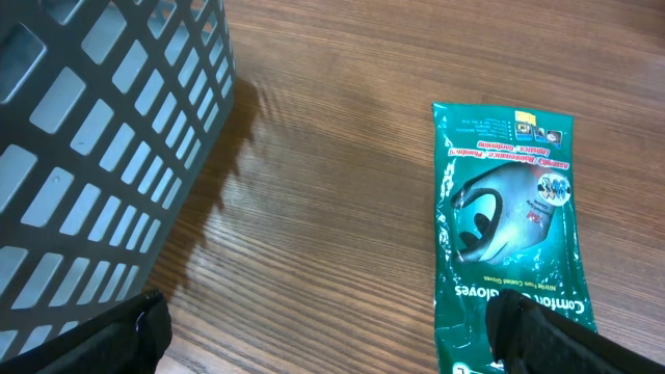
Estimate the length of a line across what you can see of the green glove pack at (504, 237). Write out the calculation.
True size ≈ 12.5 cm
Opposite edges: (437, 238), (577, 237)
Size in the image = √((577 − 437)² + (238 − 237)²) = 140 px
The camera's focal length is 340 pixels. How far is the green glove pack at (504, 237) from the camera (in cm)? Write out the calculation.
Depth = focal length × true size ÷ size in the image = 340 × 12.5 ÷ 140 = 30.4 cm
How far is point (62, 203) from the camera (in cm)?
15.8
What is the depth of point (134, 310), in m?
0.08
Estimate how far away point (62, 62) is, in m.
0.13
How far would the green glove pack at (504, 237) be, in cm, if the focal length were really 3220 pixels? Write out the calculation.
Depth = focal length × true size ÷ size in the image = 3220 × 12.5 ÷ 140 = 287.5 cm
